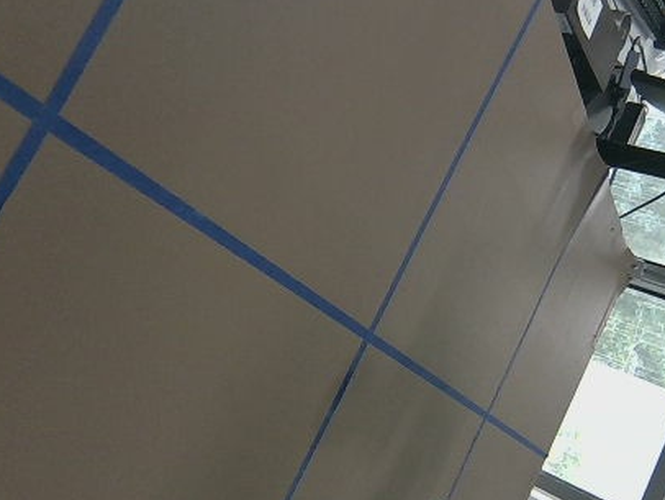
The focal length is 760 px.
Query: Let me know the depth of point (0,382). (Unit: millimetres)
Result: That's 411 millimetres.
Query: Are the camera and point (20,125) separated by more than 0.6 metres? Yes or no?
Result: no
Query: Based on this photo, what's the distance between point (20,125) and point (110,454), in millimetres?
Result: Estimated: 223 millimetres.
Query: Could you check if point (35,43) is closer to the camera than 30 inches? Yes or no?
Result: yes
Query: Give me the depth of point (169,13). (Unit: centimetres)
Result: About 42.4 centimetres.
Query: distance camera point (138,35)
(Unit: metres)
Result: 0.412 metres or so.
